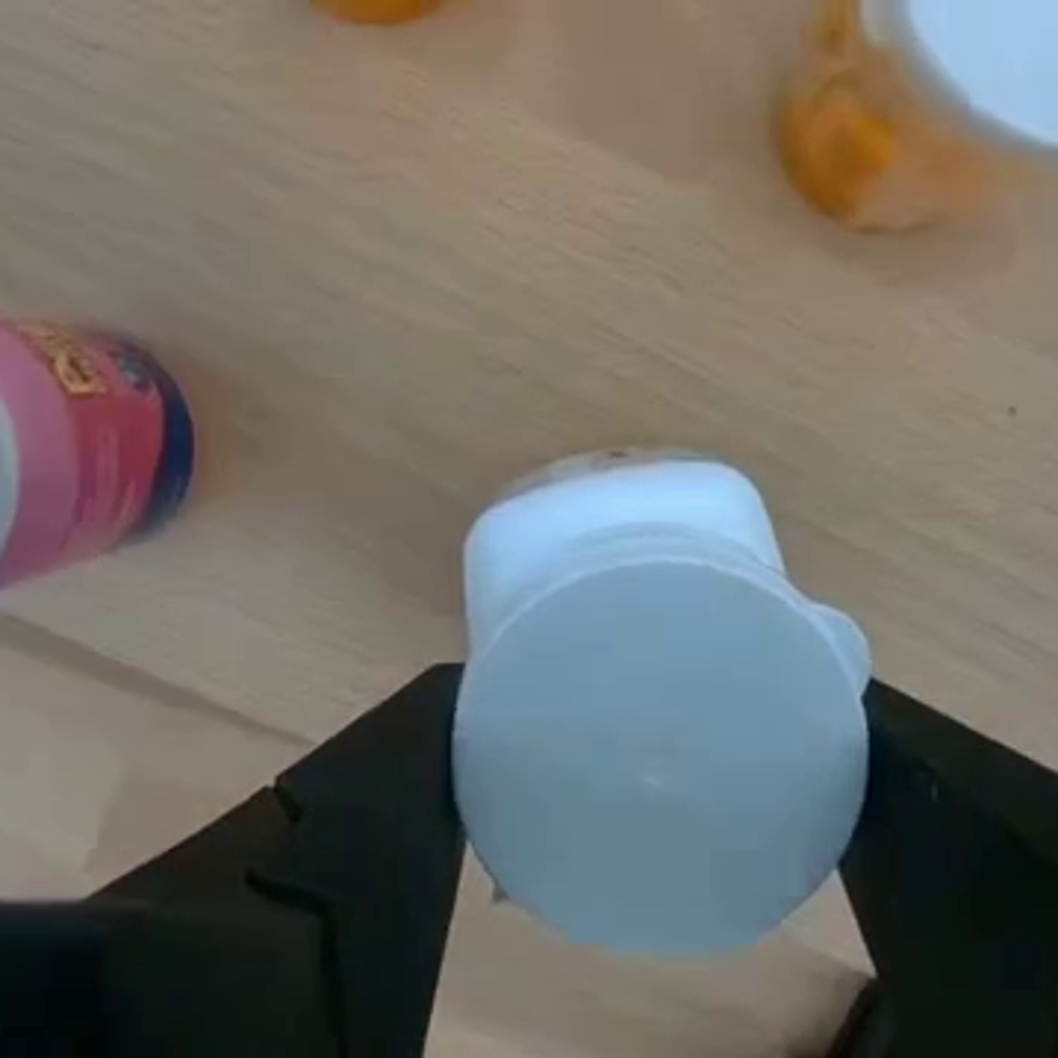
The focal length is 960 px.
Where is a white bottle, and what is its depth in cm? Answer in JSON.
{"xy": [655, 735], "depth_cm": 8.7}
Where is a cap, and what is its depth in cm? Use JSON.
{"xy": [505, 735], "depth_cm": 8.7}
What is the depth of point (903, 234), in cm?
16.9
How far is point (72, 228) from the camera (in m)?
0.17
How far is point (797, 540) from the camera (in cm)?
17.6
